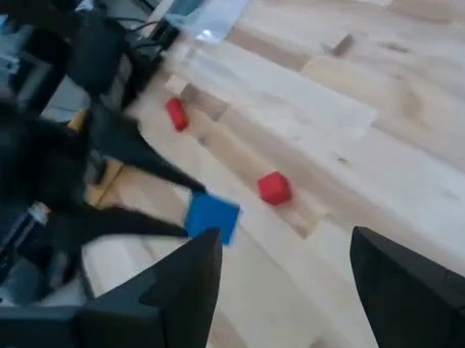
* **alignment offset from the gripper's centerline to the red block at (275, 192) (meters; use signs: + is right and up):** [0.011, -0.093]
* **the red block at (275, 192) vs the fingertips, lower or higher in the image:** higher
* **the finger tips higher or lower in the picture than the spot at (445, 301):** higher
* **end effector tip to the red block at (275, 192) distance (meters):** 0.294
